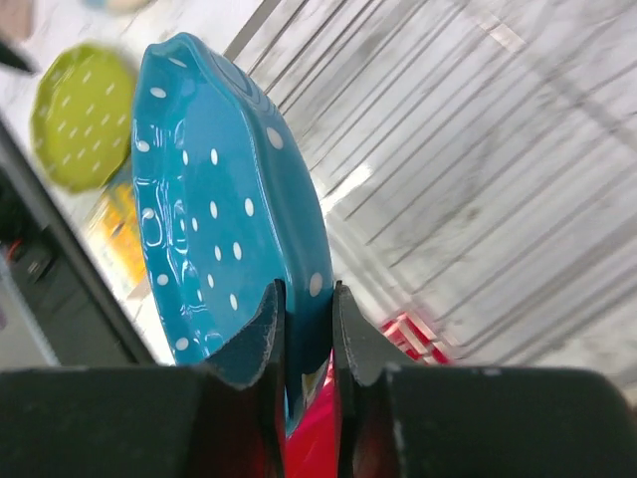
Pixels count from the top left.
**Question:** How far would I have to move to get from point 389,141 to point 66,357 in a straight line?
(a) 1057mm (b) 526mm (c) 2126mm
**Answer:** b

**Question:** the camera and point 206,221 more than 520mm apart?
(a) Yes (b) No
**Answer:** b

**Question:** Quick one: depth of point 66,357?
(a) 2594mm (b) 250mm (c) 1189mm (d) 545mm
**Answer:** d

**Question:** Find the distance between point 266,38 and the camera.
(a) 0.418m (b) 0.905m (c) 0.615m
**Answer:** a

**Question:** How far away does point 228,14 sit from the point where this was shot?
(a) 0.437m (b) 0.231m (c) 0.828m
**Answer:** a

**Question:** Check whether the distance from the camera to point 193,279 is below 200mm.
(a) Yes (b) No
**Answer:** b

